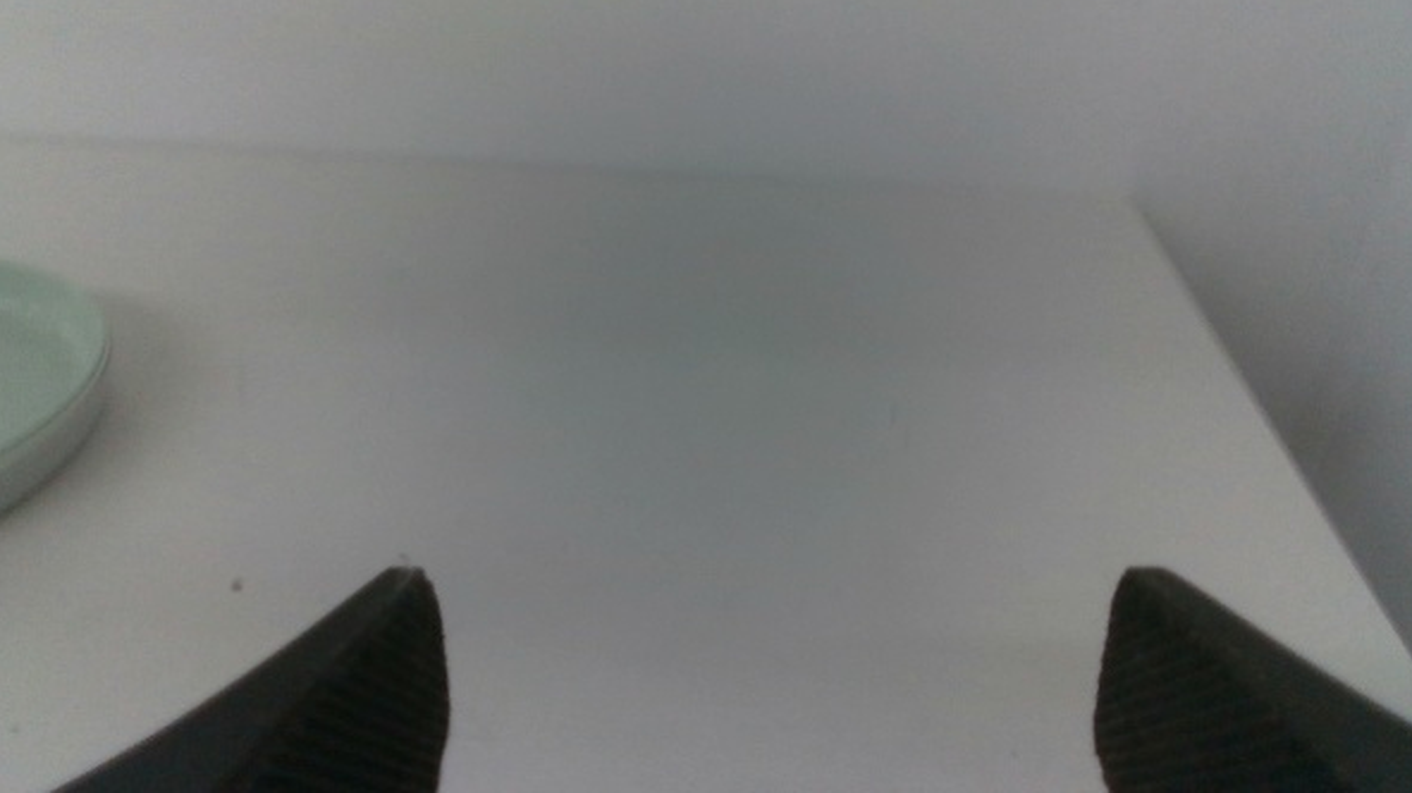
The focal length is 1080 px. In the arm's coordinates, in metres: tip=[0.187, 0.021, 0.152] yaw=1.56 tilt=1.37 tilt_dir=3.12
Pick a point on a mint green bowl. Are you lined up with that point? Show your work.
Mint green bowl: at (29, 326)
Going straight down, the gripper lands: below the picture
Error right in the picture ≈ -0.279 m
Error up in the picture ≈ 0.295 m
Picture right, in the arm's axes = (cos(yaw), sin(yaw)) = (cos(1.56), sin(1.56)) = (0.011, 1.000)
Picture up, in the arm's axes = (-sin(yaw), cos(yaw)) = (-1.000, 0.011)
Move = error right × picture right + error up × picture up = -0.279 × (0.011, 1.000) + 0.295 × (-1.000, 0.011) = (-0.298, -0.276) m
Goal = tip + move = (0.187, 0.021) + (-0.298, -0.276) = (-0.111, -0.255) m
Length of the move = √((-0.298)² + (-0.276)²) = 0.406 m
Lined up (within 0.02 m)? 0.406 ≥ 0.02, so no
